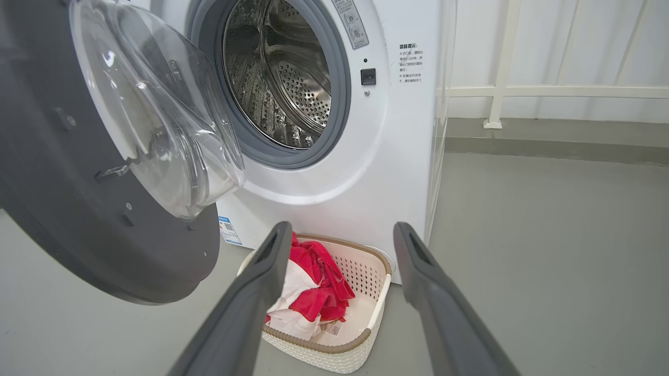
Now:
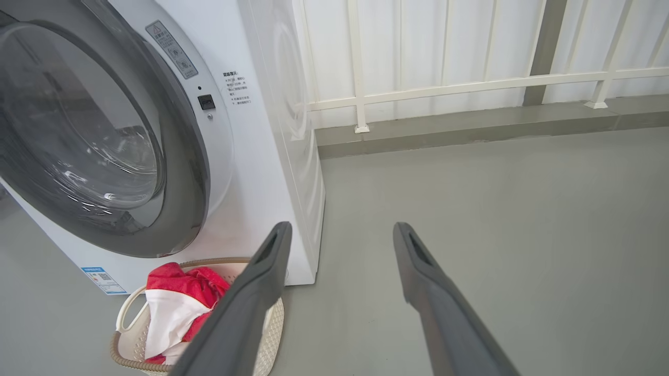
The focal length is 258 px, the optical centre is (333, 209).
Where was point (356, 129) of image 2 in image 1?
[486, 124]
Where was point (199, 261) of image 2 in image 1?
[312, 235]
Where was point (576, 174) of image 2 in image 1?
out of view
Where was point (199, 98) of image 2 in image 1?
[362, 72]
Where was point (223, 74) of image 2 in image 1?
[400, 46]
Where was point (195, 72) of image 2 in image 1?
[366, 42]
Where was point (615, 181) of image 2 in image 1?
out of view
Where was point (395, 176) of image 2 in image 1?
[528, 186]
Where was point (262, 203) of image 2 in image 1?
[393, 193]
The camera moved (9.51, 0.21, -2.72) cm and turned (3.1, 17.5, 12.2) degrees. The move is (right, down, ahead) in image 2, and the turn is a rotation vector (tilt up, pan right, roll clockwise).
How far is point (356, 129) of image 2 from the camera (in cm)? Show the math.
In image 1: (486, 124)
Lens distortion: small
Corrected for the turn = (486, 124) rotated by (-3.1, -17.5, -12.2) degrees = (376, 129)
Shift in x = 376 − 356 = 20 px
Pixels from centre = 376 − 333 = 43 px
Depth = (focal length × move right − pixels from centre × move ahead) / shift = (258 × 9.51 − 43 × (-2.72)) / 20 = (2453.58 − (-116.96)) / 20 = 2570.54 / 20 = 128.5 cm
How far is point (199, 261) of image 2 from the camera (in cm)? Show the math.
In image 1: (312, 235)
Lens distortion: small
Corrected for the turn = (312, 235) rotated by (-3.1, -17.5, -12.2) degrees = (236, 265)
Shift in x = 236 − 199 = 37 px
Pixels from centre = 236 − 333 = -97 px
Depth = (focal length × move right − pixels from centre × move ahead) / shift = (258 × 9.51 − (-97) × (-2.72)) / 37 = (2453.58 − 263.84) / 37 = 2189.74 / 37 = 59.2 cm
